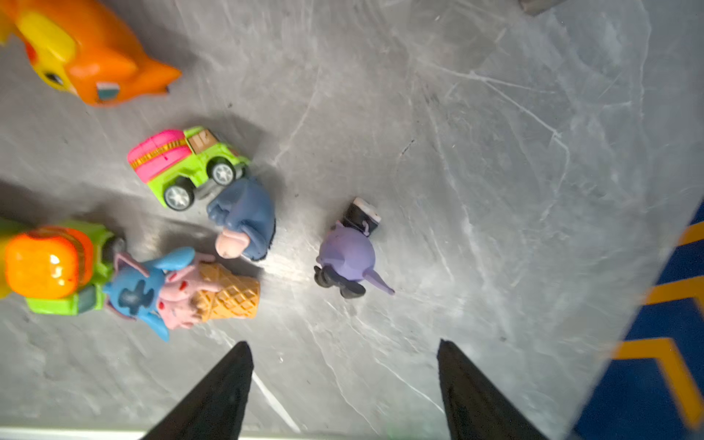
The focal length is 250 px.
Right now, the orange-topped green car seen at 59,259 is 13.8 centimeters from the gripper tips.
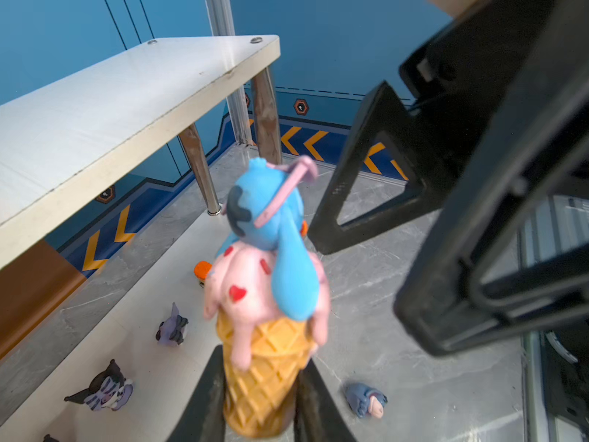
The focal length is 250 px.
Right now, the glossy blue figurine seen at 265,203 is 6.2 centimeters from the gripper tips.
